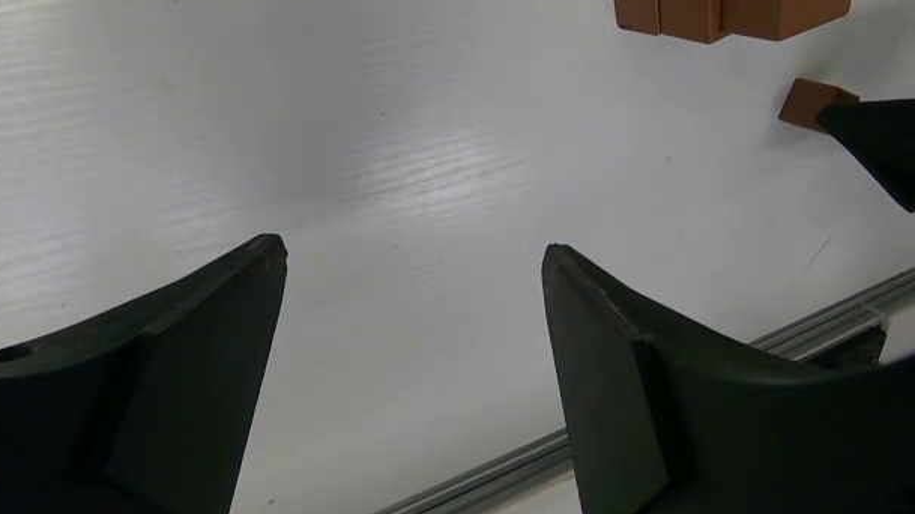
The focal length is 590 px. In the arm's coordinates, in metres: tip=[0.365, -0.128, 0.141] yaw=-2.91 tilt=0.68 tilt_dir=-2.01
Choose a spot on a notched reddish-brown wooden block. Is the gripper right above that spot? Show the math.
Notched reddish-brown wooden block: pixel (810, 96)
Where the gripper would land: (289, 130)
Offset right in the picture ≈ 0.337 m
Offset up in the picture ≈ -0.012 m (as if seen from straight overhead; perspective puts the point's pixel above the landing spot)
Picture right, in the arm's axes = (cos(yaw), sin(yaw)) = (cos(-2.91), sin(-2.91)) = (-0.973, -0.230)
Picture up, in the arm's axes = (-sin(yaw), cos(yaw)) = (0.230, -0.973)
Move = offset right × picture right + offset up × picture up = 0.337 × (-0.973, -0.230) + (-0.012) × (0.230, -0.973) = (-0.331, -0.066) m
Target = tip + move = (0.365, -0.128) + (-0.331, -0.066) = (0.034, -0.194) m
Length of the move = √((-0.331)² + (-0.066)²) = 0.338 m
Lined up (within 0.02 m)? 0.338 ≥ 0.02, so no
